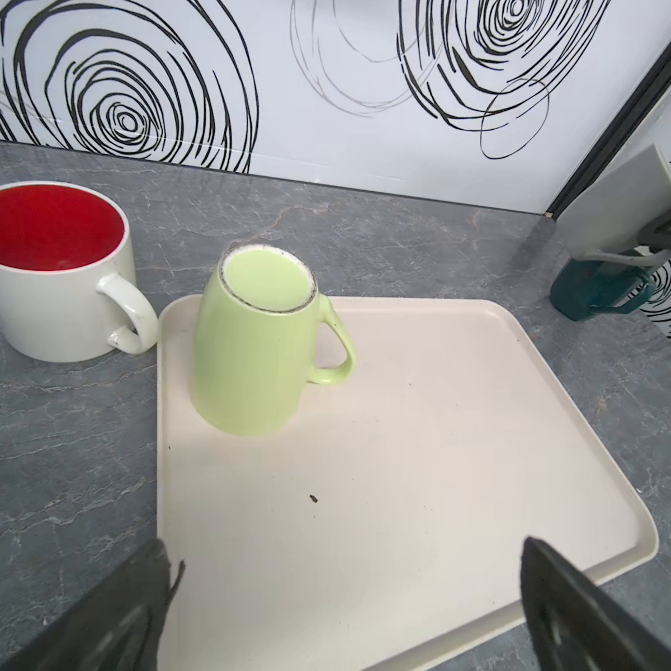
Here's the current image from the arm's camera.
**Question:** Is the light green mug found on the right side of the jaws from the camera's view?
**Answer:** No

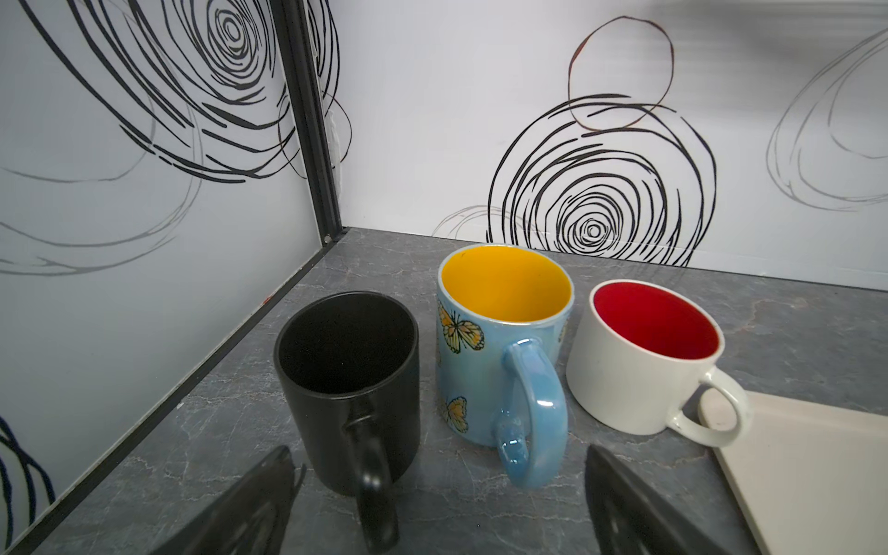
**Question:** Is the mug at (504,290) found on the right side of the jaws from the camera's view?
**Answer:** Yes

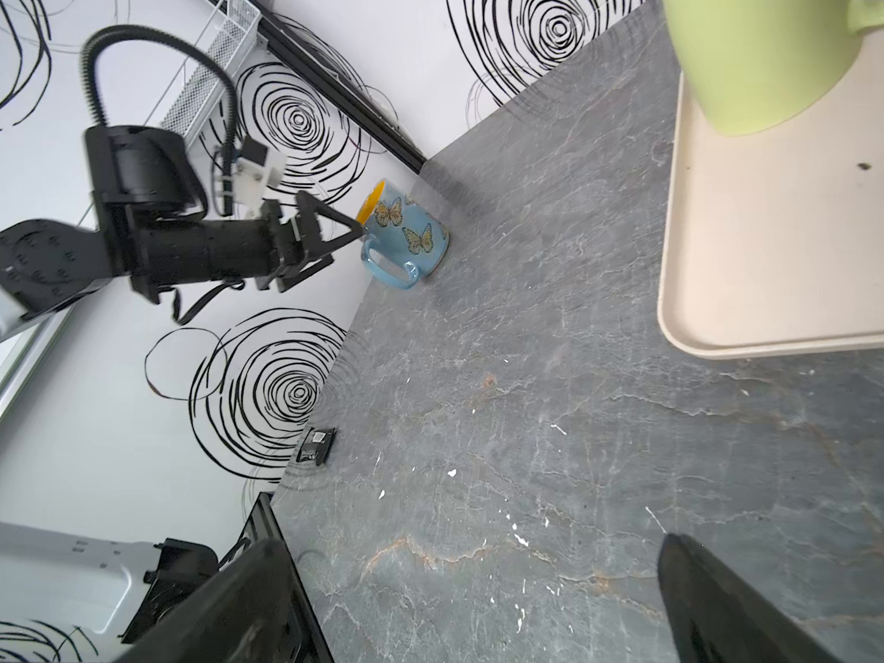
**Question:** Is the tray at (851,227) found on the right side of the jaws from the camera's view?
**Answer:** Yes

